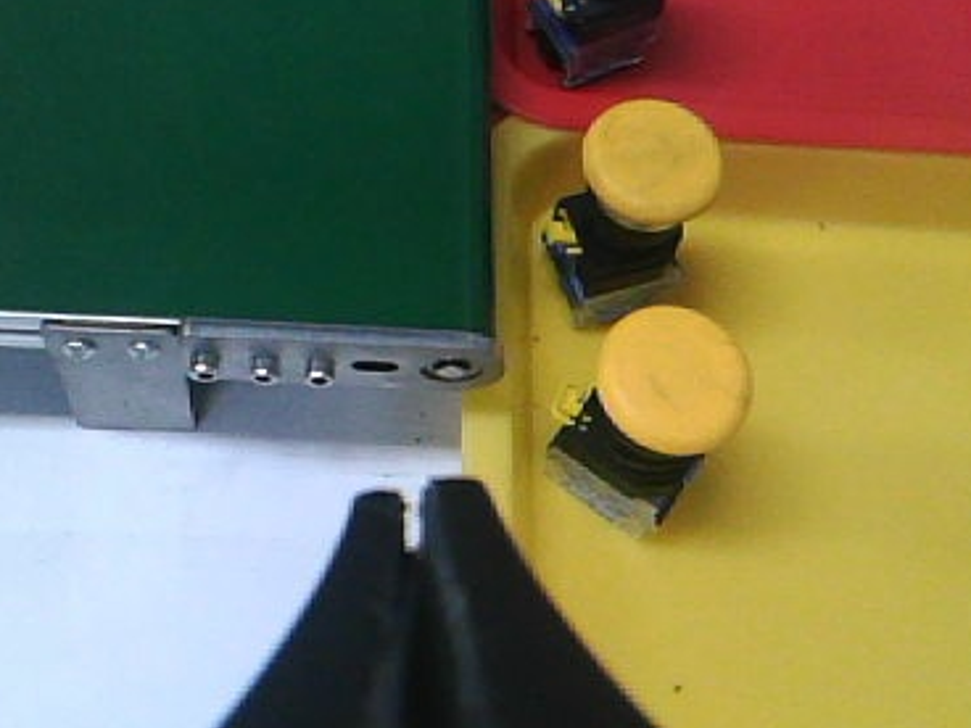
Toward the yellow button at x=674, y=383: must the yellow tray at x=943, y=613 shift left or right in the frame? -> Left.
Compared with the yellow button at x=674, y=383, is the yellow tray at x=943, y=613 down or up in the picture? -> Down.
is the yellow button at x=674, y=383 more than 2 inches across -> No.
